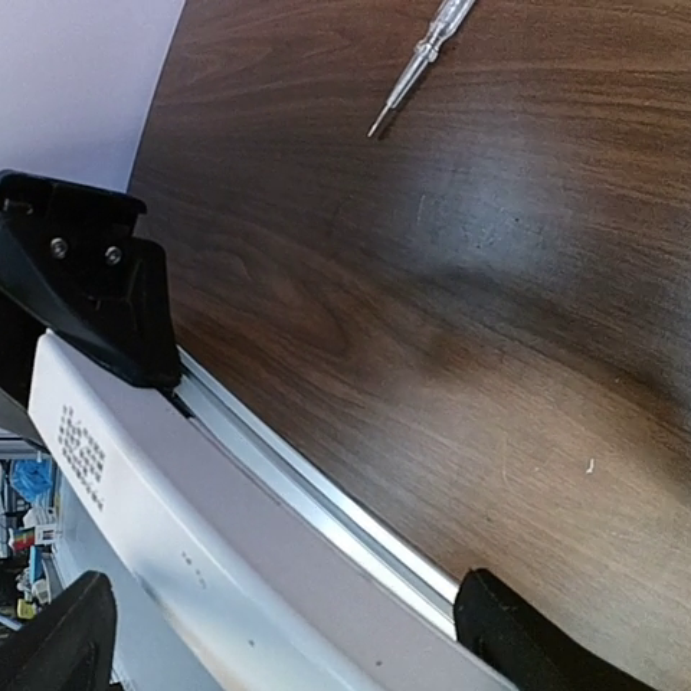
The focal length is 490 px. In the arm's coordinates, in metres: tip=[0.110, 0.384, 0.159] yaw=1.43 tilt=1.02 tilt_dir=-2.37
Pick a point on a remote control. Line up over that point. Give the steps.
Remote control: at (242, 562)
Going straight down, the gripper lands at: (285, 604)
Offset right in the image ≈ 0.014 m (as if seen from straight overhead; perspective puts the point's pixel left of the landing spot)
Offset up in the image ≈ 0.017 m
Image right, in the arm's axes = (cos(yaw), sin(yaw)) = (cos(1.43), sin(1.43)) = (0.140, 0.990)
Image up, in the arm's axes = (-sin(yaw), cos(yaw)) = (-0.990, 0.140)
Move = offset right · image right + offset up · image up = 0.014 · (0.140, 0.990) + 0.017 · (-0.990, 0.140) = (-0.015, 0.016) m
Target = tip + move = (0.110, 0.384) + (-0.015, 0.016) = (0.095, 0.400) m
Length of the move = √((-0.015)² + 0.016²) = 0.022 m
Already lined up (within 0.02 m)? 0.022 ≥ 0.02, so no
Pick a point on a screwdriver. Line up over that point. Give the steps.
Screwdriver: at (422, 58)
Going straight down, the gripper lands at: (285, 604)
Offset right in the image ≈ -0.041 m (as if seen from straight overhead; perspective puts the point's pixel right of the landing spot)
Offset up in the image ≈ 0.233 m
Image right, in the arm's axes = (cos(yaw), sin(yaw)) = (cos(1.43), sin(1.43)) = (0.140, 0.990)
Image up, in the arm's axes = (-sin(yaw), cos(yaw)) = (-0.990, 0.140)
Move = offset right · image right + offset up · image up = -0.041 · (0.140, 0.990) + 0.233 · (-0.990, 0.140) = (-0.236, -0.008) m
Target = tip + move = (0.110, 0.384) + (-0.236, -0.008) = (-0.126, 0.376) m
Length of the move = √((-0.236)² + (-0.008)²) = 0.236 m
Already lined up (within 0.02 m)? 0.236 ≥ 0.02, so no
